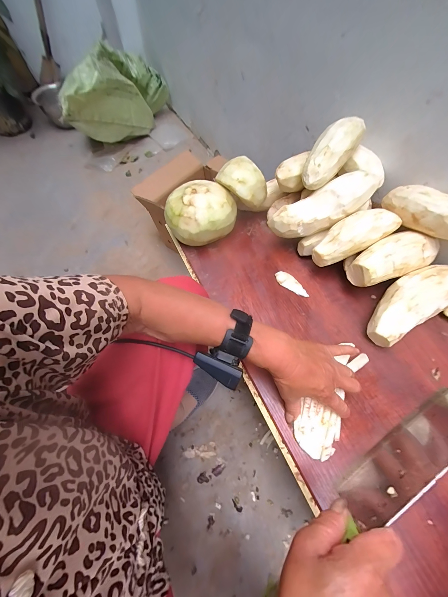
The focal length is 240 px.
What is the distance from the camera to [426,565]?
11.34 inches

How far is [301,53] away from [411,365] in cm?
61.3

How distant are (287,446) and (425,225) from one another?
409 millimetres

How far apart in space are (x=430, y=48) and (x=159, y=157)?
1.060 metres

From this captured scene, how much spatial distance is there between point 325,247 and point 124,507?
18.08 inches

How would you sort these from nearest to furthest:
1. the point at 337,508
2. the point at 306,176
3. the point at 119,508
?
the point at 337,508 < the point at 119,508 < the point at 306,176

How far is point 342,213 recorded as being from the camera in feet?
1.378

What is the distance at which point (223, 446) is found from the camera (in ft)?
1.925

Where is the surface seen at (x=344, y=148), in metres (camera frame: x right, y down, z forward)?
(0.200, -0.249, 0.393)

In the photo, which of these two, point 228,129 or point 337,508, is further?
point 228,129

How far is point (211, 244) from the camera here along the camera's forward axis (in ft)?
1.704

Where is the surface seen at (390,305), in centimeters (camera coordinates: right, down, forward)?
(26.2, 1.2, 37.4)

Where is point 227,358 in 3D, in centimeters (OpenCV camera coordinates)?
(0.5, 7.9, 31.5)

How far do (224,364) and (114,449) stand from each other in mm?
161

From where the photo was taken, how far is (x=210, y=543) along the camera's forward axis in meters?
0.505

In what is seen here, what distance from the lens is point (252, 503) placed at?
21.06 inches

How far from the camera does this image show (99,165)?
3.857 feet

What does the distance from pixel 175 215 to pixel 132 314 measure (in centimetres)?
26.0

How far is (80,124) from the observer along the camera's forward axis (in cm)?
103.8

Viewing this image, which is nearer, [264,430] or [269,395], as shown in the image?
[269,395]

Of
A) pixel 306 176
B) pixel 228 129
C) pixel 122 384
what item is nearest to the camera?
pixel 122 384

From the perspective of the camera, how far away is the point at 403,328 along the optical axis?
0.367 meters

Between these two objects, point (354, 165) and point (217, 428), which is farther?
point (217, 428)
